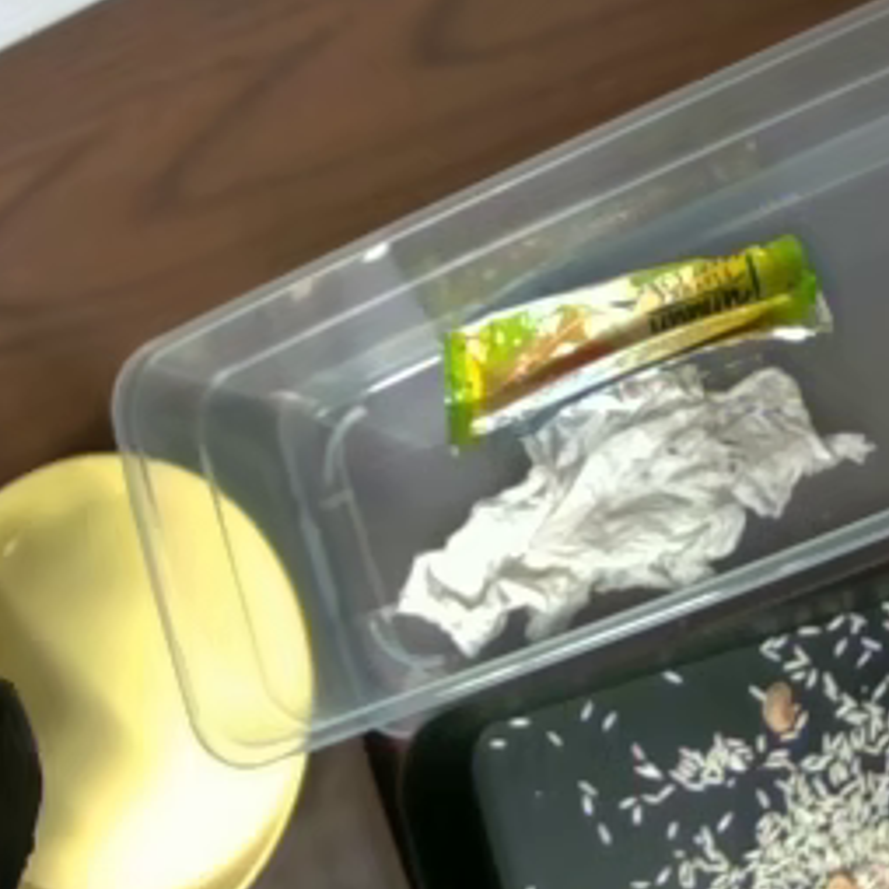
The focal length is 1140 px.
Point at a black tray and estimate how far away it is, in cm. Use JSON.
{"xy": [456, 827], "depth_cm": 39.9}
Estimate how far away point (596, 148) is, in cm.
37.5
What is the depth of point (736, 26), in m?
0.43
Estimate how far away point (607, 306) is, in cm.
39.3
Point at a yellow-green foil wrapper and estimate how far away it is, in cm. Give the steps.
Position in the image: (558, 344)
Endpoints: (447, 389), (810, 273)
Size in the image = √((810 - 447)² + (389 - 273)²) = 381 px
True size ≈ 13.1 cm
Depth = focal length × true size / size in the image = 1140 × 13.1 / 381 = 39.2 cm
